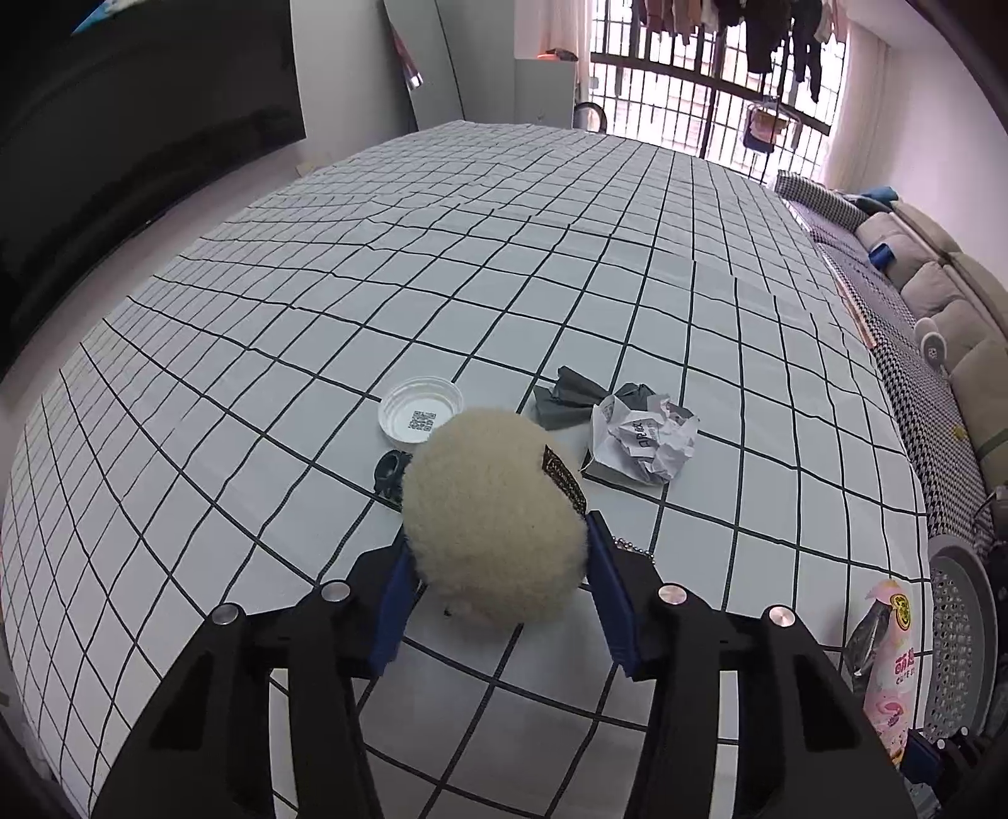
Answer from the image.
Suppose scene points in front of the lens get negative z values. Which object's z is the minimum of the two, the white lid or the cream fuzzy ball?
Answer: the white lid
Is it correct to say that the white lid sits farther from the camera than the cream fuzzy ball?
Answer: yes
